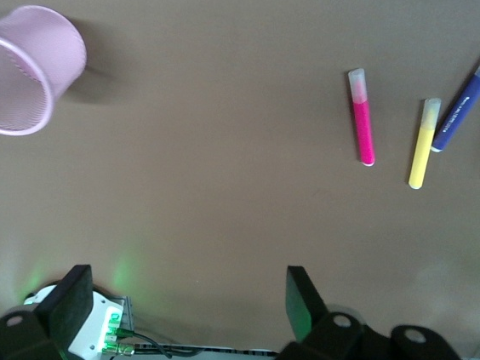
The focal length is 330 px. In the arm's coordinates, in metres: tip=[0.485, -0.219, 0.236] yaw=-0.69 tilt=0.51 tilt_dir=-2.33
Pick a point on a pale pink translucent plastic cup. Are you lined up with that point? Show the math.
Pale pink translucent plastic cup: pixel (4, 73)
Spot straight below the gripper: (207, 94)
Gap right in the image ≈ -0.198 m
Gap up in the image ≈ 0.039 m
Image right, in the arm's axes = (cos(yaw), sin(yaw)) = (cos(-0.69), sin(-0.69)) = (0.771, -0.637)
Image up, in the arm's axes = (-sin(yaw), cos(yaw)) = (0.637, 0.771)
Move = gap right * image right + gap up * image up = -0.198 * (0.771, -0.637) + 0.039 * (0.637, 0.771) = (-0.128, 0.156) m
New position = tip + move = (0.485, -0.219) + (-0.128, 0.156) = (0.357, -0.063) m
Length of the move = sqrt((-0.128)^2 + 0.156^2) = 0.202 m
Lined up (within 0.02 m)? 0.202 >= 0.02, so no
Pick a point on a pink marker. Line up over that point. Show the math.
Pink marker: pixel (357, 83)
Spot straight below the gripper: (207, 94)
Gap right in the image ≈ 0.159 m
Gap up in the image ≈ 0.015 m
Image right, in the arm's axes = (cos(yaw), sin(yaw)) = (cos(-0.69), sin(-0.69)) = (0.771, -0.637)
Image up, in the arm's axes = (-sin(yaw), cos(yaw)) = (0.637, 0.771)
Move = gap right * image right + gap up * image up = 0.159 * (0.771, -0.637) + 0.015 * (0.637, 0.771) = (0.132, -0.090) m
New position = tip + move = (0.485, -0.219) + (0.132, -0.090) = (0.617, -0.309) m
Length of the move = sqrt(0.132^2 + (-0.090)^2) = 0.160 m
Lined up to begin with (within 0.02 m)? 0.160 >= 0.02, so no
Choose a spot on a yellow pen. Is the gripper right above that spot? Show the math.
Yellow pen: pixel (431, 107)
Spot straight below the gripper: (207, 94)
Gap right in the image ≈ 0.246 m
Gap up in the image ≈ -0.014 m
Image right, in the arm's axes = (cos(yaw), sin(yaw)) = (cos(-0.69), sin(-0.69)) = (0.771, -0.637)
Image up, in the arm's axes = (-sin(yaw), cos(yaw)) = (0.637, 0.771)
Move = gap right * image right + gap up * image up = 0.246 * (0.771, -0.637) + (-0.014) * (0.637, 0.771) = (0.181, -0.167) m
New position = tip + move = (0.485, -0.219) + (0.181, -0.167) = (0.666, -0.386) m
Length of the move = sqrt(0.181^2 + (-0.167)^2) = 0.246 m
Lined up (within 0.02 m)? 0.246 >= 0.02, so no
